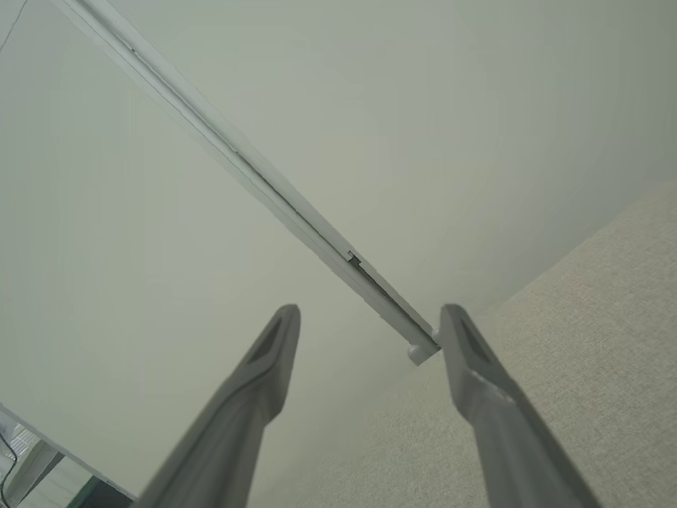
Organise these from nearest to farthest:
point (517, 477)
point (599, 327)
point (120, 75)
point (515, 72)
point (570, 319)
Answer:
1. point (517, 477)
2. point (599, 327)
3. point (570, 319)
4. point (515, 72)
5. point (120, 75)

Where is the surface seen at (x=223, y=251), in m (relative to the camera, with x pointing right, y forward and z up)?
(-0.244, 0.762, 0.004)

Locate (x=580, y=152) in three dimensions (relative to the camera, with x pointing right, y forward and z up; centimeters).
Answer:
(44.7, 62.0, 19.0)

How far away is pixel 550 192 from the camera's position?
64.7 cm

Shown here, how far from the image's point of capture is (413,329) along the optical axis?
0.77 m

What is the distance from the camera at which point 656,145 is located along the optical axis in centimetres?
59.8

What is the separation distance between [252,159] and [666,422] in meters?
0.69

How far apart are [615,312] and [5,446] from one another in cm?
207.2

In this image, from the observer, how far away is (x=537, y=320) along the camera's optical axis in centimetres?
33.5

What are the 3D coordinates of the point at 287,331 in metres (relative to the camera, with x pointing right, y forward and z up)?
(-0.014, 0.094, -0.021)

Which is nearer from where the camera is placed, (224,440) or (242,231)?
(224,440)

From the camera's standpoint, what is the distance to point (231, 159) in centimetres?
70.3

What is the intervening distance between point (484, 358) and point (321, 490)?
0.40 meters

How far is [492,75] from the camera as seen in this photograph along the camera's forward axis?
608mm

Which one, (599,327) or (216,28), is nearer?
(599,327)

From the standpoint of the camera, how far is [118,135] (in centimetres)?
71.3

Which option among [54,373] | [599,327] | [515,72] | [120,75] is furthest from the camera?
[54,373]

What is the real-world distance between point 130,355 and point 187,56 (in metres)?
0.68

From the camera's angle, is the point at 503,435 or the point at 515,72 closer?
the point at 503,435

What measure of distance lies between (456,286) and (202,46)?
65.9 cm

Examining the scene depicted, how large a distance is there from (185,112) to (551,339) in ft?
2.29

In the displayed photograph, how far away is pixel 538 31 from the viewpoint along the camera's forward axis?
1.898 ft

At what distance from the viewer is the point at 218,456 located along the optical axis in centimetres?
6.1
